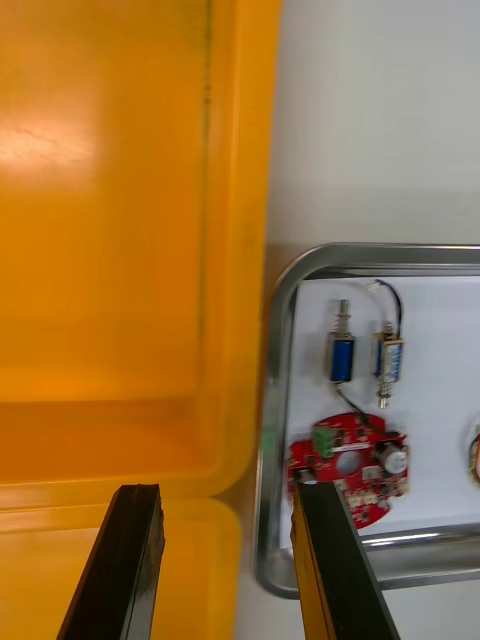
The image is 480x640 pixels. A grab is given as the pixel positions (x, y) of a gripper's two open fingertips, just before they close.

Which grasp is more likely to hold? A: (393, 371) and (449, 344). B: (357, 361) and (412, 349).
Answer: B

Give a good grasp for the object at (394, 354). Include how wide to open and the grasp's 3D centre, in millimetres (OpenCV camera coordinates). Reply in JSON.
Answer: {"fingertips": [[359, 372], [407, 366]], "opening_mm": 35, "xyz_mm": [103, 40, 263]}

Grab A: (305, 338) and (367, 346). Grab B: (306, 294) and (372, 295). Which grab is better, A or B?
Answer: A

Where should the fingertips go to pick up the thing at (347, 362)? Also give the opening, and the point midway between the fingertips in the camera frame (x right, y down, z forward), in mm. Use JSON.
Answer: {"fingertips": [[310, 338], [364, 341]], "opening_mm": 37, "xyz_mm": [68, 19, 250]}

